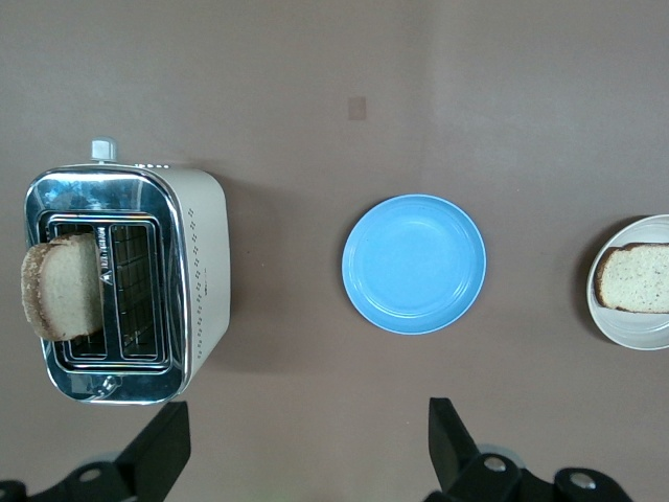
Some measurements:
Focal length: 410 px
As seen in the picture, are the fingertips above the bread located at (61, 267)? No.
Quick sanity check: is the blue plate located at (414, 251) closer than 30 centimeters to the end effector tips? No.
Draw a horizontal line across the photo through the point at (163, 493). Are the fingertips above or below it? Above.
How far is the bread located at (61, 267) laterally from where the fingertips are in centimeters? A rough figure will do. left 25
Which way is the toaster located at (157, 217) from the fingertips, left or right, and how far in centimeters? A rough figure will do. left 16
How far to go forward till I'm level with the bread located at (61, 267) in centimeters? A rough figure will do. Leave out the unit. 21
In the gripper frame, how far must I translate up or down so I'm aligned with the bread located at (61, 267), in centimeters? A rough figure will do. up 3
